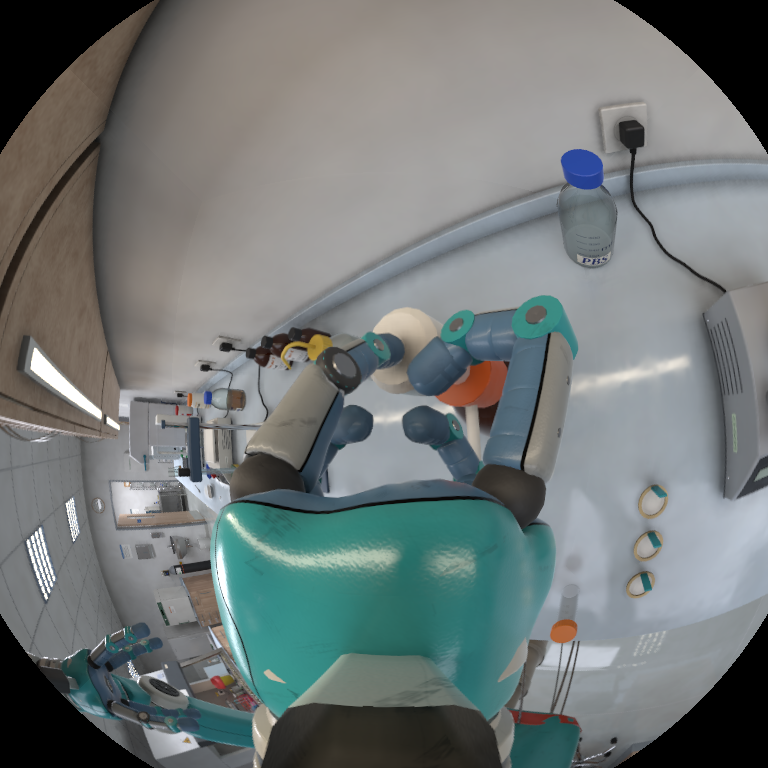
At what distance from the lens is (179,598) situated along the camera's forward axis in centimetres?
284.9

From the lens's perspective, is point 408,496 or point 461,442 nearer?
point 408,496

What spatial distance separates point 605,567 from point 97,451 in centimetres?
631.3

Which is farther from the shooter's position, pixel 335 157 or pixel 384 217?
pixel 384 217

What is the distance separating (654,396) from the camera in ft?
0.77

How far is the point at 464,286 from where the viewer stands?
0.44 m

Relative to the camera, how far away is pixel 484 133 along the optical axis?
219 millimetres

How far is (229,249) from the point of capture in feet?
1.30

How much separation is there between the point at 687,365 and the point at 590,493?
23.3 centimetres

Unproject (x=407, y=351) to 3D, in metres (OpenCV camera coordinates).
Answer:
(0.011, -0.015, 0.124)

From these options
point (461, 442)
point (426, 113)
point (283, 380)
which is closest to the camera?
point (461, 442)

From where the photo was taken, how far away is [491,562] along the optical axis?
27 mm

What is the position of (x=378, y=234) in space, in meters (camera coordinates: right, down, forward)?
(-0.010, -0.264, 0.427)

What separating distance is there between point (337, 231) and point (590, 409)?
1.589 feet

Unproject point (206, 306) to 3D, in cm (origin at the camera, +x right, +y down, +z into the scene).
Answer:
(-45.4, -19.8, 56.7)

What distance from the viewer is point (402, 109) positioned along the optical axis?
19.3 centimetres

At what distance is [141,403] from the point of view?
4.862 ft

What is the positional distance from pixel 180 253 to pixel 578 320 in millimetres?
684

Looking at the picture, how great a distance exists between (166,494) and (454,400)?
9271 millimetres

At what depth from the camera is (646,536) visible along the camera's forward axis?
20.4 cm

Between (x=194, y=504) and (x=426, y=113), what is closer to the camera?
(x=426, y=113)

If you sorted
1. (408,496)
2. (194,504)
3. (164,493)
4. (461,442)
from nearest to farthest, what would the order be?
1. (408,496)
2. (461,442)
3. (194,504)
4. (164,493)

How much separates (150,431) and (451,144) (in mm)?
2367
